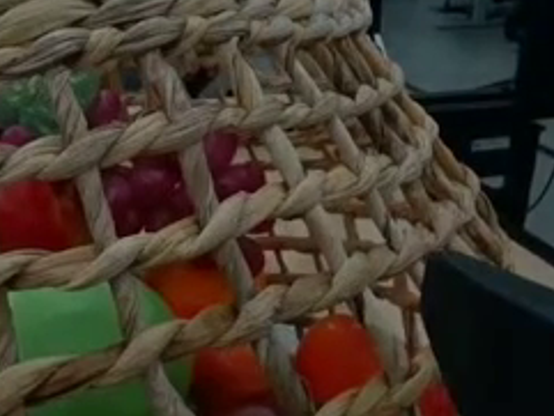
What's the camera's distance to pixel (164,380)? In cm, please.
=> about 14.0 centimeters
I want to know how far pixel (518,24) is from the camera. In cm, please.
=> about 91.3 centimeters
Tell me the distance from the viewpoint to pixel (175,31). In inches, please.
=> about 6.2 inches
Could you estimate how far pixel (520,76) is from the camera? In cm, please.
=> about 92.9 centimeters
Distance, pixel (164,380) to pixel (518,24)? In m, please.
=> about 0.860 meters
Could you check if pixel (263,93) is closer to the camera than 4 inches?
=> no
